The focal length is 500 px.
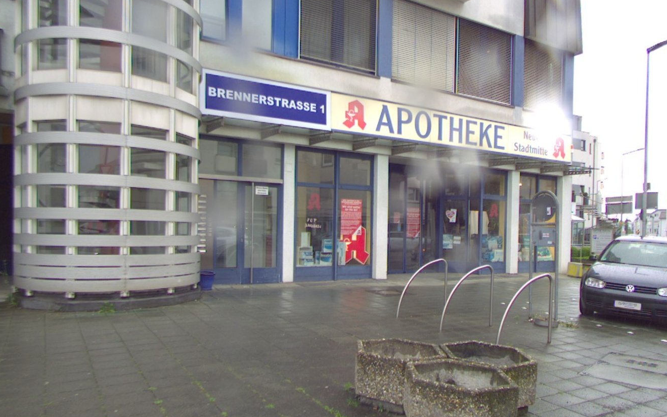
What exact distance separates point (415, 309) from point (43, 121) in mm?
6394

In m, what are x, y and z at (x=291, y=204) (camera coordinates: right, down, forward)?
(-0.96, -0.08, 11.49)

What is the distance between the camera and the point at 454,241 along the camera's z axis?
15.1 metres

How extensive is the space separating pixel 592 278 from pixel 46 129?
9.85 m

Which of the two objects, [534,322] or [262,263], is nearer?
[534,322]

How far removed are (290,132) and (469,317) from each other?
226 inches

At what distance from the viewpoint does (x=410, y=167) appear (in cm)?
1474

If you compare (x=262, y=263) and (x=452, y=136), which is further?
(x=452, y=136)

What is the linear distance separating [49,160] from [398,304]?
21.9 feet

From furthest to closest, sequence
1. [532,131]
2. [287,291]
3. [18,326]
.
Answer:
[532,131] > [287,291] > [18,326]

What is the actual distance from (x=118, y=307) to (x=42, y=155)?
3.38 m

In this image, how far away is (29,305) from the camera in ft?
24.3

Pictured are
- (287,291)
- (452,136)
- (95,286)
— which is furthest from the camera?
(452,136)

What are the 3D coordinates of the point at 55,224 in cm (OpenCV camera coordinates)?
(-419, 24, 768)

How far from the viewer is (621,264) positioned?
26.5 feet

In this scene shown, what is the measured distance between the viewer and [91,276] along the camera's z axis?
24.2 ft

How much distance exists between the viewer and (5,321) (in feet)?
21.4

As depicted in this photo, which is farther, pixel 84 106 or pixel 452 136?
pixel 452 136

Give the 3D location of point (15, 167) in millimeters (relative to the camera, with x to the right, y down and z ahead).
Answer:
(-4989, -618, 8085)

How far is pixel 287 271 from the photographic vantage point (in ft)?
37.4

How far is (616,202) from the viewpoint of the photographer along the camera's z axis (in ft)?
146

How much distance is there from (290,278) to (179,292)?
11.8 ft

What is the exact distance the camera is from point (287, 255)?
1141 cm
